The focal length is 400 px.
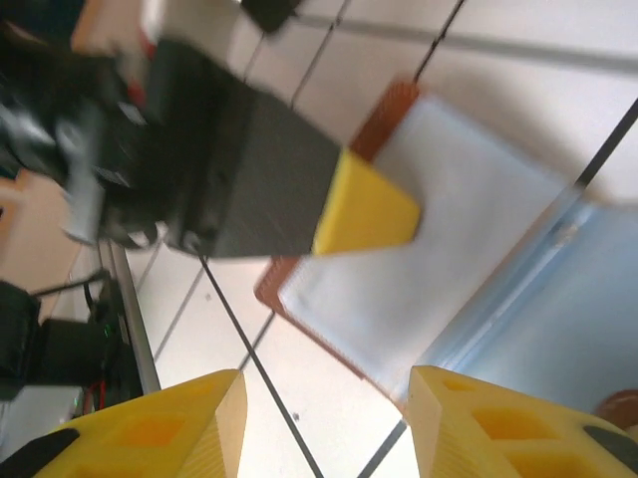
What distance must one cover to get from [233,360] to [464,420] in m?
0.203

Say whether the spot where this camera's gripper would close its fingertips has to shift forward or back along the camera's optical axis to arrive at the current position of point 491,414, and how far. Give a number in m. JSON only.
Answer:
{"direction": "back", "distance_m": 0.023}

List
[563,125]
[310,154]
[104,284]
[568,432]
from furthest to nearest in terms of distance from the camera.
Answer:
[104,284] → [563,125] → [310,154] → [568,432]

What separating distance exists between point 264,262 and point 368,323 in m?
0.112

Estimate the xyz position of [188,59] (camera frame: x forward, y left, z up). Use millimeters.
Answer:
(111, 37, 52)

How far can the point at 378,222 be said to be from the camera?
131 millimetres

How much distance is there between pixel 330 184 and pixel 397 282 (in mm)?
52

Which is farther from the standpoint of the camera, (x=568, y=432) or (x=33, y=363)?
(x=33, y=363)

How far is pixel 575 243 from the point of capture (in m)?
0.126

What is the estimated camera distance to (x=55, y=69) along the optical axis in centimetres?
13.4

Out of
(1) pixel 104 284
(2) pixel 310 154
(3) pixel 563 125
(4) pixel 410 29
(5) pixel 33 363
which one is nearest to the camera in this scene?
(2) pixel 310 154

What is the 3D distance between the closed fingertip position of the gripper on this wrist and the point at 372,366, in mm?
61

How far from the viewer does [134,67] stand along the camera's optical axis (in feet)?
0.370

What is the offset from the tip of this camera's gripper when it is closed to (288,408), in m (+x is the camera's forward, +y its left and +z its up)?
(0.109, 0.018, -0.051)

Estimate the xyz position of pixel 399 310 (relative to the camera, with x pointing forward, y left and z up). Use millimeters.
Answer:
(149, -31, -25)

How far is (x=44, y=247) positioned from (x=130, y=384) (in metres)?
0.400

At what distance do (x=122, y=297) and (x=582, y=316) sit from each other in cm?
40.8

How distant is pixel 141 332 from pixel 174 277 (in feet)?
0.222

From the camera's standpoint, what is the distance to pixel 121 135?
10.8 cm

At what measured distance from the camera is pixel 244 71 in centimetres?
35.6

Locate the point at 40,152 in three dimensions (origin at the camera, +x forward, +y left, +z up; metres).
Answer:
(0.137, 0.097, 0.032)

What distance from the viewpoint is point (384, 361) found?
5.83 inches

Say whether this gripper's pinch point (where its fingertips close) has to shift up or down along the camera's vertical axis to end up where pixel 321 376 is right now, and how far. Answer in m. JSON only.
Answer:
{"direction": "down", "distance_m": 0.031}

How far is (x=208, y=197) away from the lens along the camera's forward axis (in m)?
0.130

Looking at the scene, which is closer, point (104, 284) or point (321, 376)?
point (321, 376)

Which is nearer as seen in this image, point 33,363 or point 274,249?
point 274,249

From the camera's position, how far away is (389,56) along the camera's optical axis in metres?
0.219
